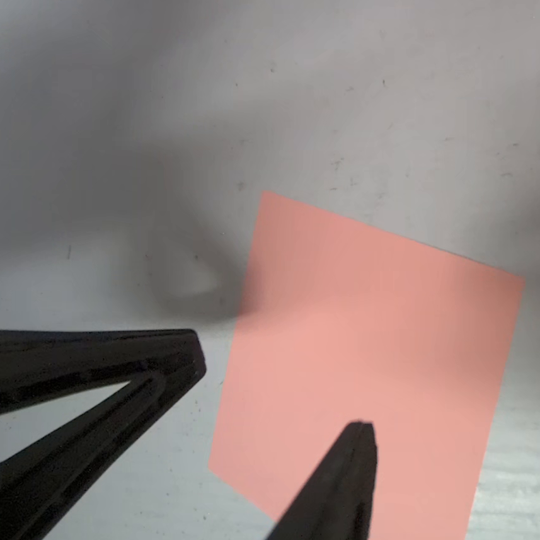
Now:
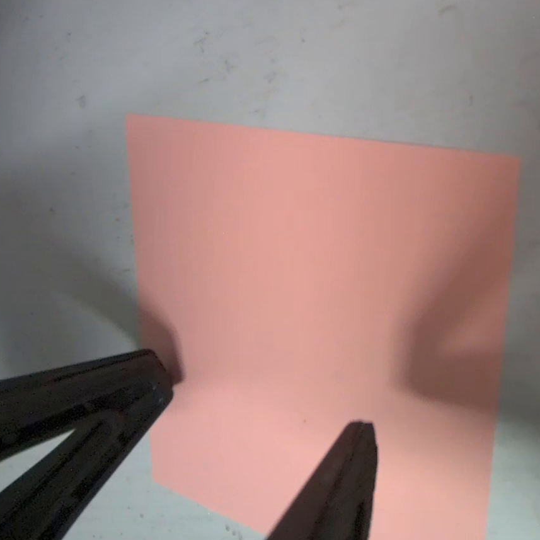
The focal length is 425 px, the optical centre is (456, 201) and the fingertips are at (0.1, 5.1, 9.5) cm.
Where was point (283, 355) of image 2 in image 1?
[332, 388]
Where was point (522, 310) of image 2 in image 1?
[517, 385]
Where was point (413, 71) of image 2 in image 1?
[479, 209]
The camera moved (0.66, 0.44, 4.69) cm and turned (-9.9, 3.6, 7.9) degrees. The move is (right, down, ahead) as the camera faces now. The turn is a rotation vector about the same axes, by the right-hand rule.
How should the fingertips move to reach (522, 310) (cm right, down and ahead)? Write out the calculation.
Same point in image 1: (517, 385)
Lens distortion: small, but non-square pixels can throw off triangulation
Depth by eye ≈ 9.7 cm
Right of the camera ≈ 1.5 cm
Down from the camera ≈ 2.3 cm
From the fingertips = (right, down, depth) - fingertips = (1.5, 2.3, 9.7) - (0.1, 5.1, 9.5) = (1.4, -2.8, 0.2) cm
Is that point where the fingertips would close? no
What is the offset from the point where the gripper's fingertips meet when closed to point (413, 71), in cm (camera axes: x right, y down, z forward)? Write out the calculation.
Same point in image 1: (479, 209)
Lens distortion: small, but non-square pixels can throw off triangulation
Depth by eye ≈ 9.5 cm
Right of the camera ≈ -1.0 cm
Down from the camera ≈ -2.7 cm
From the fingertips = (right, down, depth) - fingertips = (-1.0, -2.7, 9.5) - (0.1, 5.1, 9.5) = (-1.1, -7.8, 0.0) cm
Is that point where the fingertips would close? no
